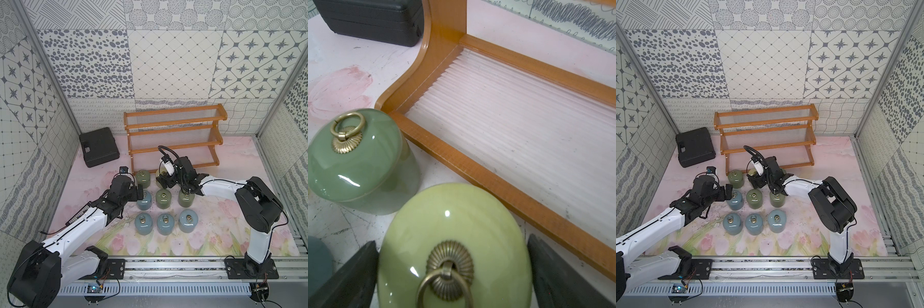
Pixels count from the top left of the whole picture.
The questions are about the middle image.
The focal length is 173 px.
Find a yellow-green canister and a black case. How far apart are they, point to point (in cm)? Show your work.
Yellow-green canister: at (455, 222), depth ≈ 8.8 cm
Black case: at (372, 18), depth ≈ 28.1 cm
Difference across the image ≈ 26.8 cm
Depth difference = 28.1 - 8.8 = 19.3 cm
Distance = √(difference across the image² + depth difference²) = √(26.8² + 19.3²) = 33.0 cm
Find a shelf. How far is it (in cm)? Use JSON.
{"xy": [474, 170], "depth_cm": 17.4}
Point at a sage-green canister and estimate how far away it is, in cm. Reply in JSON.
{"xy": [356, 159], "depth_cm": 11.9}
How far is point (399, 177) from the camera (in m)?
0.142
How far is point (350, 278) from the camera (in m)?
0.072
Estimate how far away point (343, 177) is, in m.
0.116
